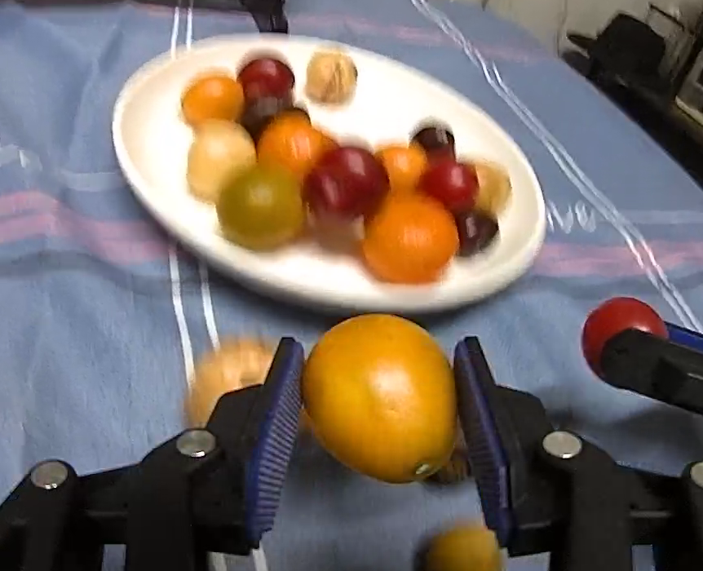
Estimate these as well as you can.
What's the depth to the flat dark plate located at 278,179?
The camera can't see the flat dark plate from here.
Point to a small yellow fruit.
459,557
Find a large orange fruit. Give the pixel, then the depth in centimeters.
382,398, 11.0 cm
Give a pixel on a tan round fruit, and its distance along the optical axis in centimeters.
229,369, 16.8 cm
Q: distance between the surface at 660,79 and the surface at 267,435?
Approximately 143.1 cm.
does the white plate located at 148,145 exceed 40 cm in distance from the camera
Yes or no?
No.
